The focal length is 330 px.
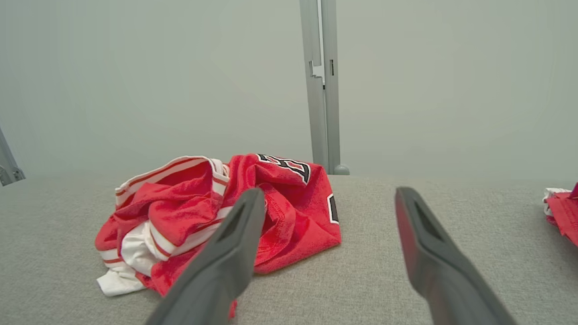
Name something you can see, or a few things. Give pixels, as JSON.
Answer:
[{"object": "garment", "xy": [210, 220]}]

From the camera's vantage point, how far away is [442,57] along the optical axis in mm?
677

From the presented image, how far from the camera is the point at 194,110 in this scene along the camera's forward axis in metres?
0.870

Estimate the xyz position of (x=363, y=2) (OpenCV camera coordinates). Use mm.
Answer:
(154, -333, 681)

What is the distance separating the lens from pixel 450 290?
0.224ft

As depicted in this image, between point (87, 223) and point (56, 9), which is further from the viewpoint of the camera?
point (56, 9)

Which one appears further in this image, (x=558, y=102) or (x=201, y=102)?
(x=201, y=102)

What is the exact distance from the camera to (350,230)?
0.357 meters

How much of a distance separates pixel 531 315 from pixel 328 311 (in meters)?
0.158

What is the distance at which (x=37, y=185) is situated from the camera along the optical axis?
1.951 ft

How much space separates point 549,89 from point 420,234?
0.771 m

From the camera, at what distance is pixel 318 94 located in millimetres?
776

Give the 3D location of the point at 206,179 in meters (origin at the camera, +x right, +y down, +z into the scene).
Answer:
(-0.078, 0.017, 0.326)

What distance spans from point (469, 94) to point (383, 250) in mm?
529

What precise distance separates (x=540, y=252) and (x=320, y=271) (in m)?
0.214

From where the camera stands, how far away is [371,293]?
10.75 inches

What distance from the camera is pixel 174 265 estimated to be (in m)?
0.284

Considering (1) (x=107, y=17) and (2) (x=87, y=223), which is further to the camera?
(1) (x=107, y=17)
